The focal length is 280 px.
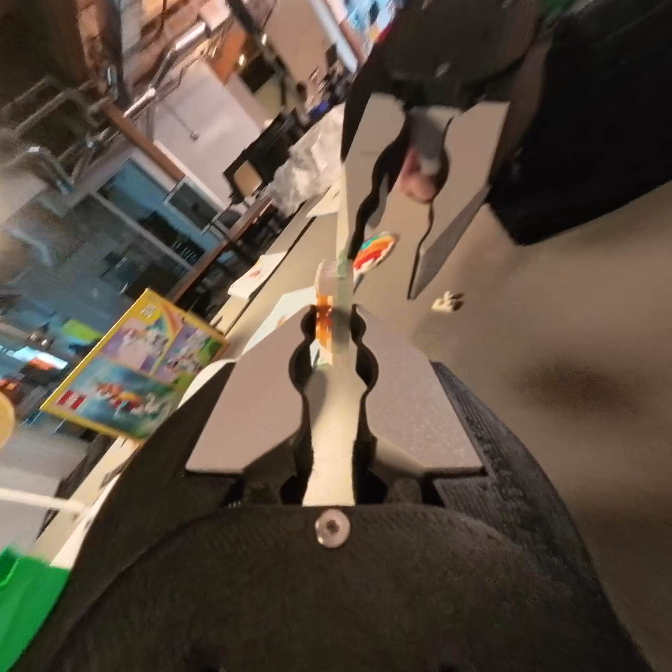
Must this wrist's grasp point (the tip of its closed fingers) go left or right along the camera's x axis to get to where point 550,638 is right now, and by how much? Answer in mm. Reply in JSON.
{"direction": "right", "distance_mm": 29}

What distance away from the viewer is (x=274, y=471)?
6.7 cm

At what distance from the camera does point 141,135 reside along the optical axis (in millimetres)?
4124

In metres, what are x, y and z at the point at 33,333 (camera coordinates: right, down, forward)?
(-0.624, -0.006, 0.581)

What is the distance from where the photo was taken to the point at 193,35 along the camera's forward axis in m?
4.53

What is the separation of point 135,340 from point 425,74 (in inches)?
17.20

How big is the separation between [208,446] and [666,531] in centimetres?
14.2

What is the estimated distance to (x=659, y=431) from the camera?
0.10m

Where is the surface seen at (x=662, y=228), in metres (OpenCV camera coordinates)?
(0.167, -0.055, 0.144)

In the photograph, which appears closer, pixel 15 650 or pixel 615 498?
pixel 615 498

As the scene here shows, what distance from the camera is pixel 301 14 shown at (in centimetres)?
491.3

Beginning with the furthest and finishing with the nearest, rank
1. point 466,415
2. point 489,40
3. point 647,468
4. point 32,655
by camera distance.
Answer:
point 489,40 > point 647,468 > point 466,415 > point 32,655

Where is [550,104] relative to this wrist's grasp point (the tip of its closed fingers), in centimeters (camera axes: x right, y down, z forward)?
(13.4, -13.0, 2.5)

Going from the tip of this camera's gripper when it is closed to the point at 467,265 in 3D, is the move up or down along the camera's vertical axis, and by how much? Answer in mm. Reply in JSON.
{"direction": "up", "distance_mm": 40}

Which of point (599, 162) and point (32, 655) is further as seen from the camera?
point (599, 162)

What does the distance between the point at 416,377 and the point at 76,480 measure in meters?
5.20

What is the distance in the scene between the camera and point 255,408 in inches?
3.07

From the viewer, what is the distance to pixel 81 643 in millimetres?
39

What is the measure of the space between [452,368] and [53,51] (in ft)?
17.94

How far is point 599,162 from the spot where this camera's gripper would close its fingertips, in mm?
188

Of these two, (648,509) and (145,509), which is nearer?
(145,509)

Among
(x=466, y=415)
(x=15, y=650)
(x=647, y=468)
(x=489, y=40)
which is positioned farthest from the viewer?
(x=15, y=650)

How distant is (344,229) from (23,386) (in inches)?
256.97

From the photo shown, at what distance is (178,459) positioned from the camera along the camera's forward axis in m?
0.07

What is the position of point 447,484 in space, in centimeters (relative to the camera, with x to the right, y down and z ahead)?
(2.4, 3.2, 6.1)

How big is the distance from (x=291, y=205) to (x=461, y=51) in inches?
24.80

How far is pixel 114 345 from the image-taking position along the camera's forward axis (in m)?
0.38
